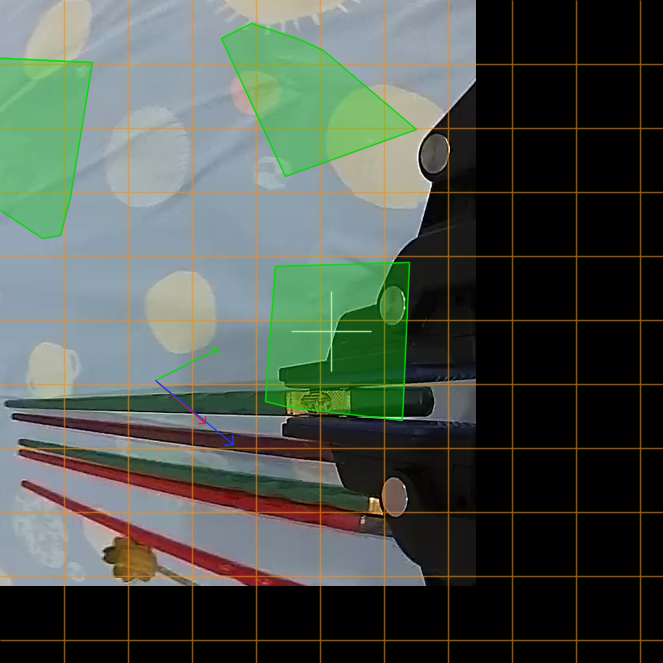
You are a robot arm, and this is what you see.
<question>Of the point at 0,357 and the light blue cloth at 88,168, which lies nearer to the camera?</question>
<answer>the light blue cloth at 88,168</answer>
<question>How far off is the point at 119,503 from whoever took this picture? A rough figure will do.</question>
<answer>220 mm</answer>
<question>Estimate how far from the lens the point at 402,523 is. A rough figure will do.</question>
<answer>67 mm</answer>
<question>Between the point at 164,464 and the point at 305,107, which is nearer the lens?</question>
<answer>the point at 305,107</answer>
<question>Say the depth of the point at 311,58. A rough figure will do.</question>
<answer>173 mm</answer>
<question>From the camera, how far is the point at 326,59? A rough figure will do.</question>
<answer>170 mm</answer>
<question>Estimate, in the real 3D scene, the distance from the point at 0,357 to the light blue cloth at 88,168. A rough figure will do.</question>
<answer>125 mm</answer>
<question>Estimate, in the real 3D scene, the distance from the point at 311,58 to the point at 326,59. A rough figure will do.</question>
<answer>6 mm</answer>
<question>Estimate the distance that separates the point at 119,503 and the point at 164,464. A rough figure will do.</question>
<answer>40 mm</answer>
